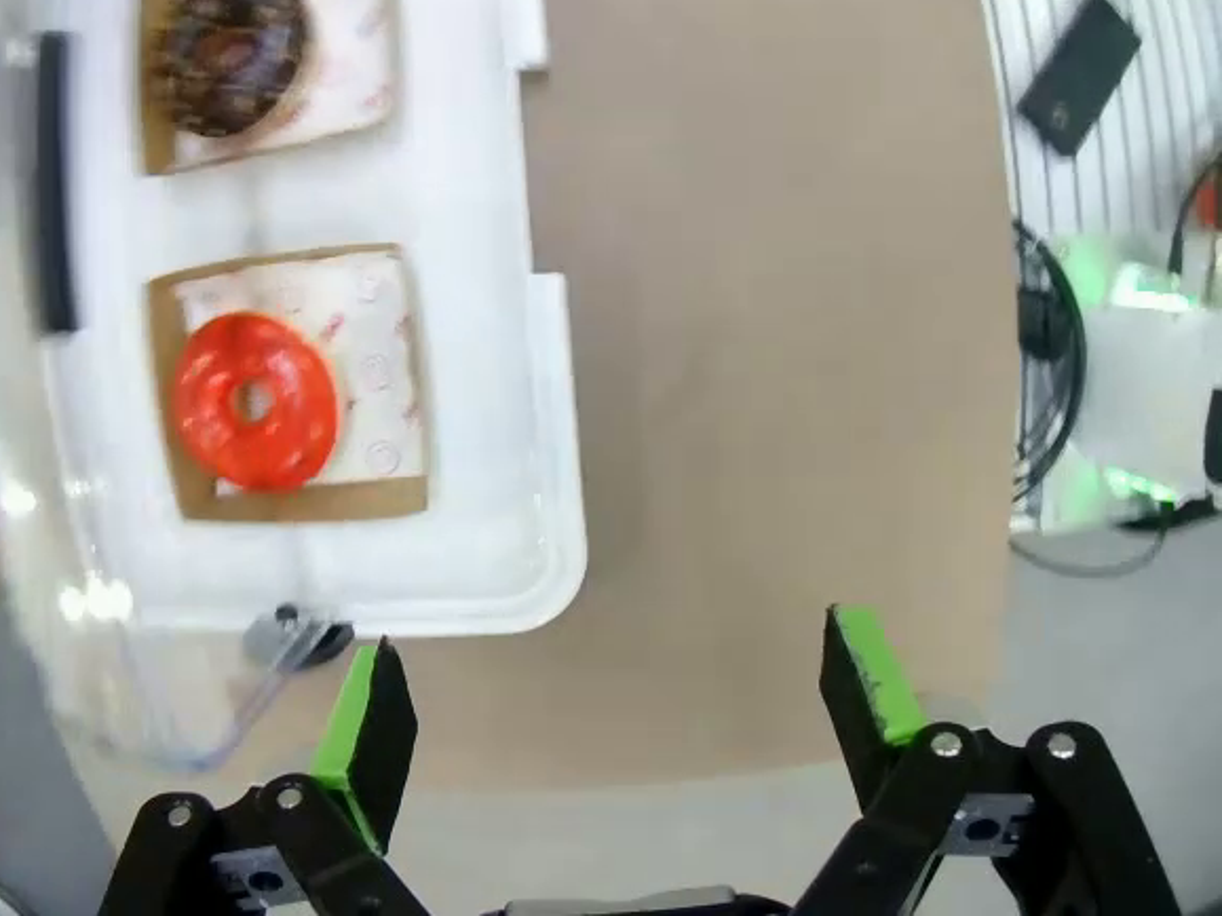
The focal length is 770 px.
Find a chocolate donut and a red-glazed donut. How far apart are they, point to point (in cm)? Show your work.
Chocolate donut: pixel (235, 41), depth ≈ 32.7 cm
Red-glazed donut: pixel (281, 450), depth ≈ 35.9 cm
Gap in the image plane ≈ 20.5 cm
Depth gap = 35.9 - 32.7 = 3.2 cm
Distance = √(gap in the image plane² + depth gap²) = √(20.5² + 3.2²) = 20.7 cm
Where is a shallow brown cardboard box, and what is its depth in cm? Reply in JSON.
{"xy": [385, 499], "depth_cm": 38.5}
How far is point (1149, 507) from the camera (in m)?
0.498
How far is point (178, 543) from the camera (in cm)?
41.1
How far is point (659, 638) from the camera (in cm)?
41.3
